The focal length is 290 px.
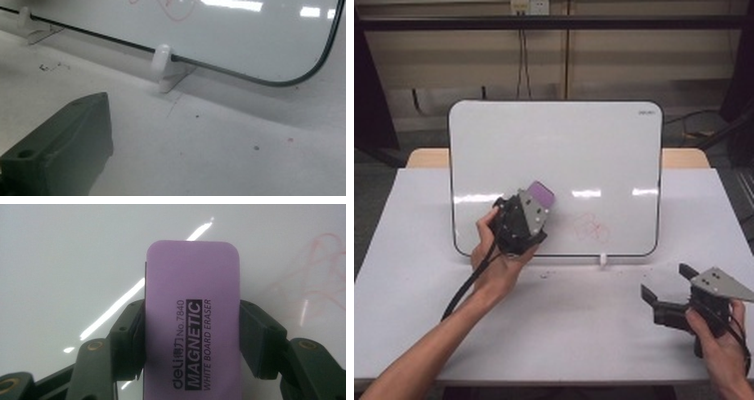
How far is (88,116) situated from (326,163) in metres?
0.134

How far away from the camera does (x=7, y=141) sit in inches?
8.11

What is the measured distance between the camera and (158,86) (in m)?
0.225

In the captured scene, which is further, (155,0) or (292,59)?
(155,0)

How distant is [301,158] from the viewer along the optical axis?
158mm

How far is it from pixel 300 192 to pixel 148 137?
0.317ft

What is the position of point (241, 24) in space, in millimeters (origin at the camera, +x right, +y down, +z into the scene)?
(44, -48, 179)

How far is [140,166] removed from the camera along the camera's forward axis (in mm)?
173

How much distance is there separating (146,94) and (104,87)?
0.120 ft

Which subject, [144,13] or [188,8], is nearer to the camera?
[188,8]

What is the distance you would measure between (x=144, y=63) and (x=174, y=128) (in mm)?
82

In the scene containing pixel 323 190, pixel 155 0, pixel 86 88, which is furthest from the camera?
pixel 86 88

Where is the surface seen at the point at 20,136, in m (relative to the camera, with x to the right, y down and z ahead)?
(-0.101, 0.025, 0.207)

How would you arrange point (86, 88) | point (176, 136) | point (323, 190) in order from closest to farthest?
point (323, 190) → point (176, 136) → point (86, 88)

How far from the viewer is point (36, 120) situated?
217mm

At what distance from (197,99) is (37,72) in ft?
0.485

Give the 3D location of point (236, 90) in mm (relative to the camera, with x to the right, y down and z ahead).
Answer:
(47, -6, 209)

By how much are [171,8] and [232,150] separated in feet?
0.359

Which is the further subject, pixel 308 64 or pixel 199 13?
pixel 199 13

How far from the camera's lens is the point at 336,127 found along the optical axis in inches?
6.69

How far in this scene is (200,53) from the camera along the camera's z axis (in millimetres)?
194

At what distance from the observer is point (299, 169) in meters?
0.153

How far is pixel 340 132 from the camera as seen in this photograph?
0.545 ft
